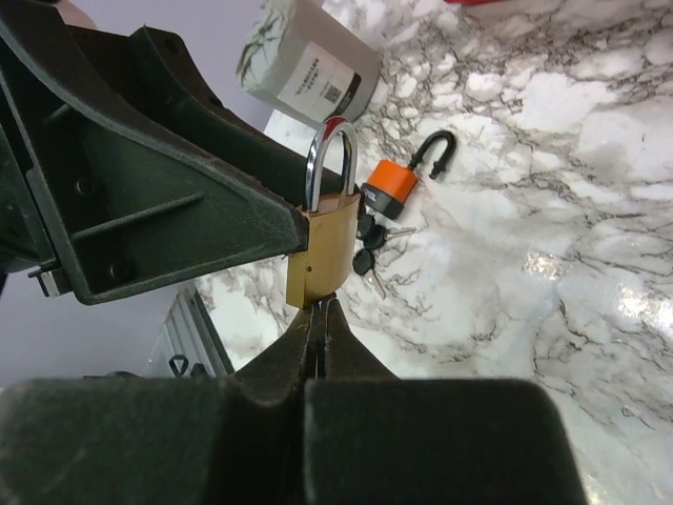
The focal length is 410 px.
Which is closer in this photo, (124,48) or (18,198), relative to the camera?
(18,198)

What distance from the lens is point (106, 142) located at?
136 mm

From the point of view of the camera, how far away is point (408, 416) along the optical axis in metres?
0.03

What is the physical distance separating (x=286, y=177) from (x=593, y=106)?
0.20 m

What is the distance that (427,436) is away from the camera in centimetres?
3.1

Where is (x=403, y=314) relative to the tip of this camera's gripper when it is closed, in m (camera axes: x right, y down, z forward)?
(0.054, 0.025, 0.164)

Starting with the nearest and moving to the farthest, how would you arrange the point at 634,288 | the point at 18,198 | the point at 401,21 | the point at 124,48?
the point at 18,198 → the point at 124,48 → the point at 634,288 → the point at 401,21

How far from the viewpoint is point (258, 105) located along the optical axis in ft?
2.10

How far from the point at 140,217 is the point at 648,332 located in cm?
22.4

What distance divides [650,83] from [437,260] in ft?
0.53

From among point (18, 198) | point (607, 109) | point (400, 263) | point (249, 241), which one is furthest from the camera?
point (400, 263)

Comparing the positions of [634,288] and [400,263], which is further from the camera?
[400,263]

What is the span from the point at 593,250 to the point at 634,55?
0.12 meters

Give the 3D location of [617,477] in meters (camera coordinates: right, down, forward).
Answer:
(0.127, 0.101, 0.186)

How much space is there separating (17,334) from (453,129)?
0.68 m

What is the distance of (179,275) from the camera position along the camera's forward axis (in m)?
0.13

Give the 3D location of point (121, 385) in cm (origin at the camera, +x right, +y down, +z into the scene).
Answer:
(-1.8, 1.1, 3.5)

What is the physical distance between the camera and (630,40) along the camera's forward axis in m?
0.24

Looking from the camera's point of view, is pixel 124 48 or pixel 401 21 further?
pixel 401 21

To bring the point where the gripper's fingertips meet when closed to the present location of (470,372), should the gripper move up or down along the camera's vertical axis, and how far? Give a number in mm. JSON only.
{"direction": "down", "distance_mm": 54}

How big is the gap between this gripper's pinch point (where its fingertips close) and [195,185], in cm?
6.0

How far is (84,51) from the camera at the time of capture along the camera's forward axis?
0.507ft

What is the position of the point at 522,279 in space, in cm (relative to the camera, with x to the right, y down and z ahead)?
(11.1, 1.5, 24.9)

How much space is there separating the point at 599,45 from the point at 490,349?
201 millimetres

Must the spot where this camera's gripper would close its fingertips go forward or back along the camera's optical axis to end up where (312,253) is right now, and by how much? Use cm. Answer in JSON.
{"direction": "back", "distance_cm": 2.5}

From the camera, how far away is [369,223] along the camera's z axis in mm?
350

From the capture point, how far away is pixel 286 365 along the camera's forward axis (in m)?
0.09
